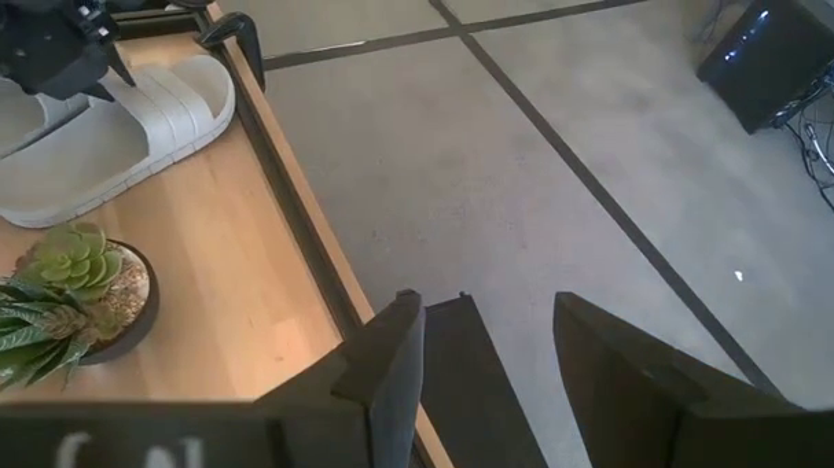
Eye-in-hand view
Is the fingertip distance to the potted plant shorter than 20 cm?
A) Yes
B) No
B) No
